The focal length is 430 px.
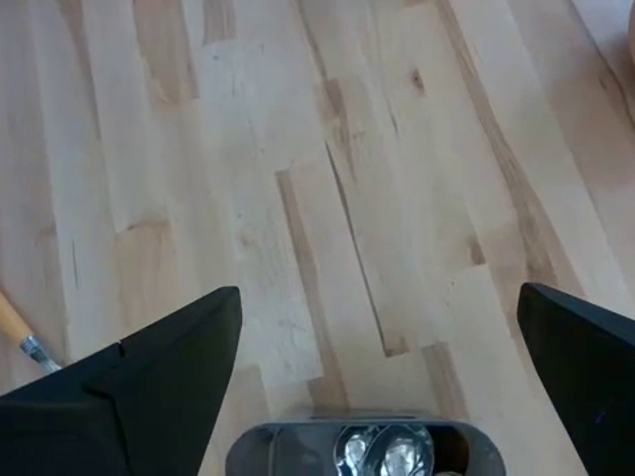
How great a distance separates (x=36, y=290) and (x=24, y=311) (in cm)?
1.7

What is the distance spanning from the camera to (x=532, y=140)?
1.032 feet

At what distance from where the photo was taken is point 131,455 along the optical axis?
6.4 centimetres

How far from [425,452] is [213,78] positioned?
316 millimetres

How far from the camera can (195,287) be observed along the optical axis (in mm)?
325

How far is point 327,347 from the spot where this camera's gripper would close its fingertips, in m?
0.204

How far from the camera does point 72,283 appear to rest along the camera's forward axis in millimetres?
339

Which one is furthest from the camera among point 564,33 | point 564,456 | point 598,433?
point 564,33

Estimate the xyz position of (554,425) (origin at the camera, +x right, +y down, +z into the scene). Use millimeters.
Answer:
(157, 124, 272)

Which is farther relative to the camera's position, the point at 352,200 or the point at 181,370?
the point at 352,200

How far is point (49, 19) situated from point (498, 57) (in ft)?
1.277

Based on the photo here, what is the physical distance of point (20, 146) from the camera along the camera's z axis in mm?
371

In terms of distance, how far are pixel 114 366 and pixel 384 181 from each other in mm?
275

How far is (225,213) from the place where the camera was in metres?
0.335

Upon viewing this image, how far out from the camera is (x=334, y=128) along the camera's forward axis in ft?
1.109

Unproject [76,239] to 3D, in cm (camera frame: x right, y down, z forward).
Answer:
(-18.6, 0.1, 34.6)

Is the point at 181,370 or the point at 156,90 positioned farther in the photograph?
the point at 156,90

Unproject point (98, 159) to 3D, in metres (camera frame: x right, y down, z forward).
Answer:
(-0.175, -0.063, 0.359)

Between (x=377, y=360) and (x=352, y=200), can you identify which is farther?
(x=352, y=200)

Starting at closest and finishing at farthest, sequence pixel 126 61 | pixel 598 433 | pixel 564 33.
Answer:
pixel 598 433 < pixel 564 33 < pixel 126 61

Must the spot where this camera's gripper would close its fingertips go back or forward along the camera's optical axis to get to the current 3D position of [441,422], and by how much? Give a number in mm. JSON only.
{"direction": "forward", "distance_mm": 129}

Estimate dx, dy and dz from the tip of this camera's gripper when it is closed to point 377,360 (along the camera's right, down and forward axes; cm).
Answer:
(2.3, 6.7, 18.8)

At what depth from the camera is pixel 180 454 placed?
0.255ft

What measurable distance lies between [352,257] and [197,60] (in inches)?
8.36

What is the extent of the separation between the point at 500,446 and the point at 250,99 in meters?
0.314

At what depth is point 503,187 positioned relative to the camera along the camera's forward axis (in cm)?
31.0

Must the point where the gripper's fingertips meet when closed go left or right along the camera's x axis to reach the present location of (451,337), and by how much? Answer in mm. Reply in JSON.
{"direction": "right", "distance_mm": 74}
